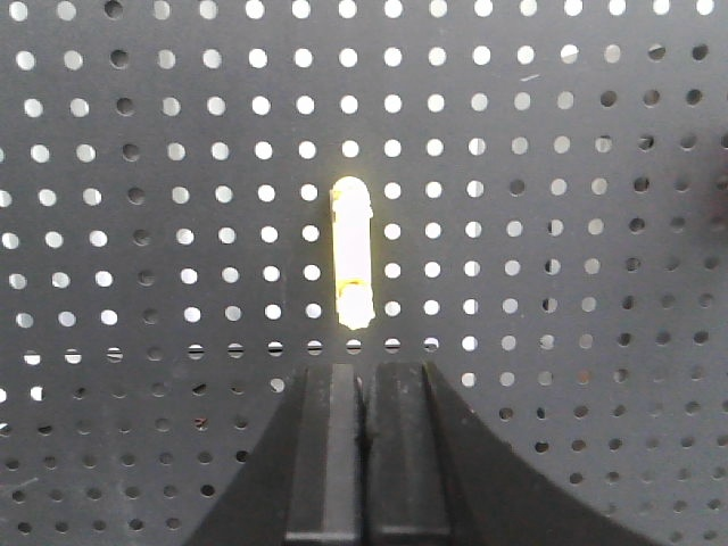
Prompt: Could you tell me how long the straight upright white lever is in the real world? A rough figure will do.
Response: ~6 centimetres.

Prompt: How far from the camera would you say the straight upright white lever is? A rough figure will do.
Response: ~20 centimetres.

